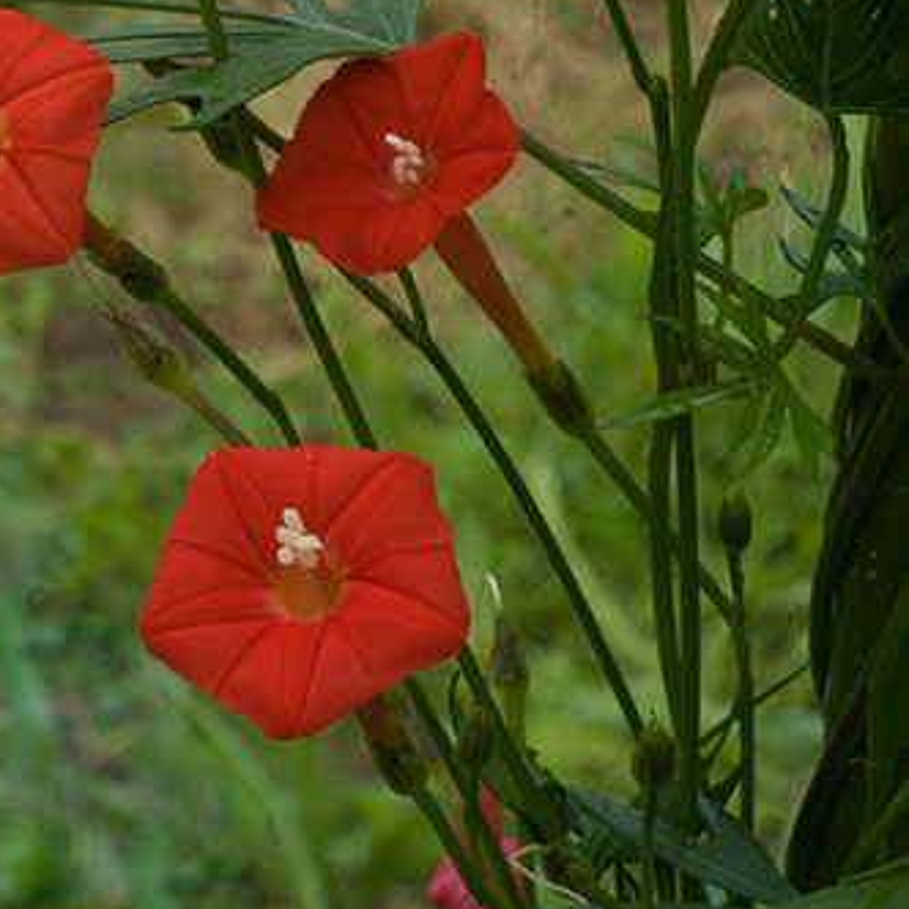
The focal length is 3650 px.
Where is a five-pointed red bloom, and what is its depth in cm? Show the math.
Pixel: (305, 581)
Edges: (141, 631), (450, 538)
Size in pixels = √((450 - 141)² + (631 - 538)²) = 323 px
Actual size ≈ 2.7 cm
Depth = focal length · actual size / size in pixels = 3650 · 2.7 / 323 = 30.5 cm
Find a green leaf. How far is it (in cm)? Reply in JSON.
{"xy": [310, 17], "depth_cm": 32.3}
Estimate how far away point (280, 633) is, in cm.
30.6
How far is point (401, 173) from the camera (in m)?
0.31
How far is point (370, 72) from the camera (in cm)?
31.4
